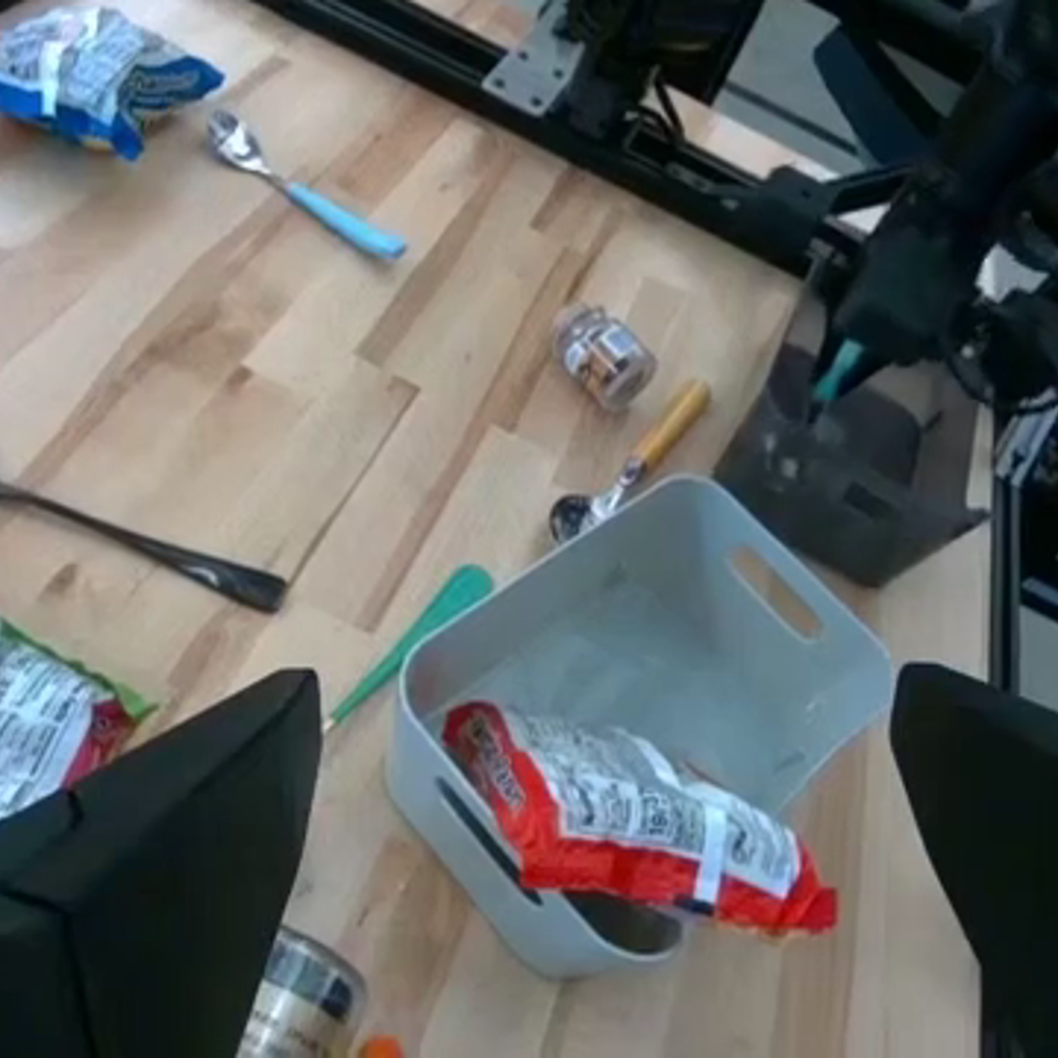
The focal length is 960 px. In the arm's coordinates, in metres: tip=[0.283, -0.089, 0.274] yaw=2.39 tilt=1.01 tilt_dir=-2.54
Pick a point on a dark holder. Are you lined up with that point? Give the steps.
Dark holder: pixel (841, 480)
Going straight down, the gripper lands at: (314, 1023)
Offset right in the image ≈ 0.245 m
Offset up in the image ≈ 0.271 m
Image right, in the arm's axes = (cos(yaw), sin(yaw)) = (cos(2.39), sin(2.39)) = (-0.731, 0.683)
Image up, in the arm's axes = (-sin(yaw), cos(yaw)) = (-0.683, -0.731)
Move = offset right * image right + offset up * image up = 0.245 * (-0.731, 0.683) + 0.271 * (-0.683, -0.731) = (-0.364, -0.031) m
Goal = tip + move = (0.283, -0.089) + (-0.364, -0.031) = (-0.081, -0.120) m
Length of the move = sqrt((-0.364)^2 + (-0.031)^2) = 0.365 m
Lined up (within 0.02 m)? 0.365 >= 0.02, so no
